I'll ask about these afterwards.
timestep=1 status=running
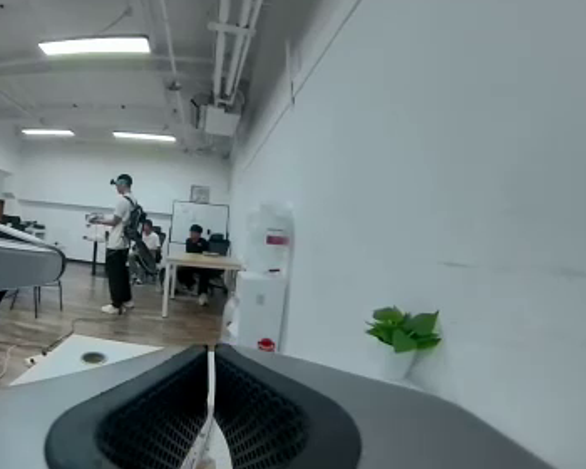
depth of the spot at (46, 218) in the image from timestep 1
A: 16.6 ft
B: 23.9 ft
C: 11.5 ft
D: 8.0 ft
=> C
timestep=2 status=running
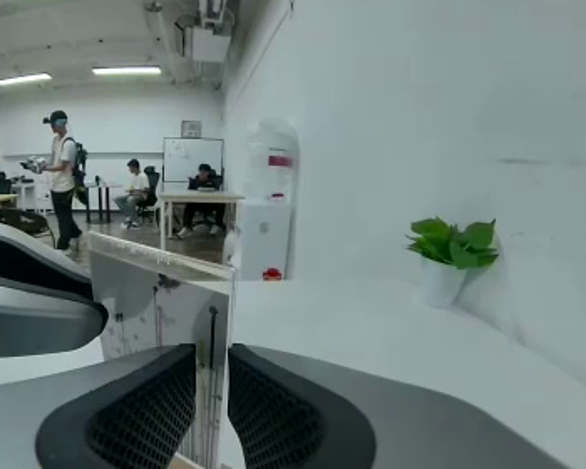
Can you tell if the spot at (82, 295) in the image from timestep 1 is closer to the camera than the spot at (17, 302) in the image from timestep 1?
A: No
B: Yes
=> A
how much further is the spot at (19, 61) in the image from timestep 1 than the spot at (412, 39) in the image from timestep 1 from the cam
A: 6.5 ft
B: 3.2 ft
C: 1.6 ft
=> B
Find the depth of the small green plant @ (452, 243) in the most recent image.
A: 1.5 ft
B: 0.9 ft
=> A
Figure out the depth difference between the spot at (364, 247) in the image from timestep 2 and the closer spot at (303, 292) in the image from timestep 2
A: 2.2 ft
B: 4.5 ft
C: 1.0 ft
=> C
